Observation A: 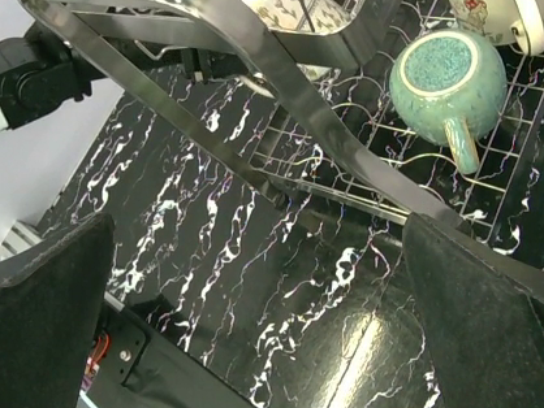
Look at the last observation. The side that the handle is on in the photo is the right.
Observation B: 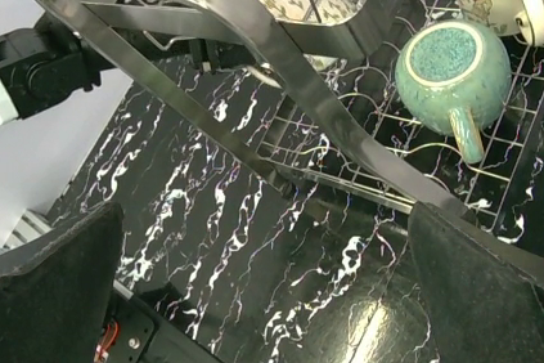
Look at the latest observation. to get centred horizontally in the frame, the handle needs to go left.
